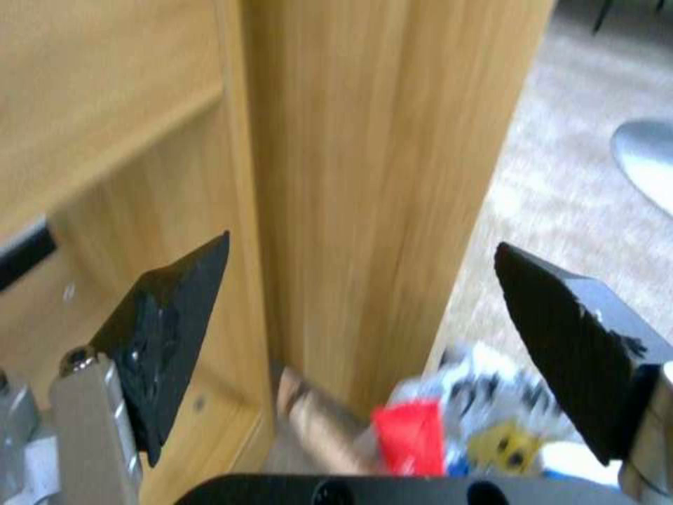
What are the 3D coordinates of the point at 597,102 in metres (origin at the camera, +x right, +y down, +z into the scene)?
(0.919, -0.404, 1.179)

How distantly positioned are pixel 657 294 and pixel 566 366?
802 millimetres

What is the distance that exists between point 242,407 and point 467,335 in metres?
0.391

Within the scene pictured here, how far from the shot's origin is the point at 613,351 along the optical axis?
0.252ft

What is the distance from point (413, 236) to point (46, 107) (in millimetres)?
246

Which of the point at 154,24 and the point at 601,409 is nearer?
the point at 601,409

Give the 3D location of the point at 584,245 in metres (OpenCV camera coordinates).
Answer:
(0.543, -0.016, 0.735)

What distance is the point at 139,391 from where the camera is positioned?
75mm

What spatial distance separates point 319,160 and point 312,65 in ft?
0.201

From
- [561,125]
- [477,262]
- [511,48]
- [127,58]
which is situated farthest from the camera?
[561,125]

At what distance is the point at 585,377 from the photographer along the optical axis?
3.35 inches

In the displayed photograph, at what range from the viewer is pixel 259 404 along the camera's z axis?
400 mm

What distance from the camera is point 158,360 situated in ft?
0.269

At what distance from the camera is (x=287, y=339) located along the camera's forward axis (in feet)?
1.568

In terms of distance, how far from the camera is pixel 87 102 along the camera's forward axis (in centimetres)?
11.2

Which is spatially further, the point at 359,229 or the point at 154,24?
the point at 359,229

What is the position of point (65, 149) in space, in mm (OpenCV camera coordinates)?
(-87, -26, 108)

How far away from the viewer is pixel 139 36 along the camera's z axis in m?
0.124

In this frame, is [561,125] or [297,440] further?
[561,125]

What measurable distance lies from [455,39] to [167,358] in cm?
20.4

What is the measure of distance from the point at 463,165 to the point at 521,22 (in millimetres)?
75

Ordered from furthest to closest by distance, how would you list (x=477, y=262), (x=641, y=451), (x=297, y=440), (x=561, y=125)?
(x=561, y=125), (x=477, y=262), (x=297, y=440), (x=641, y=451)

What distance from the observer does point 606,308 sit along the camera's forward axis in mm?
85
